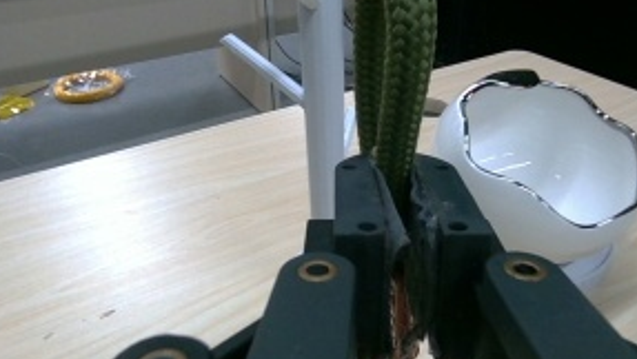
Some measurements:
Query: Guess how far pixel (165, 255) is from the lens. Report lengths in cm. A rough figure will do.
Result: 35
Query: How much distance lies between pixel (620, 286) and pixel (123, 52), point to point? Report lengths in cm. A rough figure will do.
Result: 156
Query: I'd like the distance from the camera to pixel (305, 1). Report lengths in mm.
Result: 200
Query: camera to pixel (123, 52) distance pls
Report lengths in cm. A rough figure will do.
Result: 155
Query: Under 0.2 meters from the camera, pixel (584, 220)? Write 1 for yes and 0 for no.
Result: 0
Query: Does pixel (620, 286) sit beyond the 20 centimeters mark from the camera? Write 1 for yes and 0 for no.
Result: 1
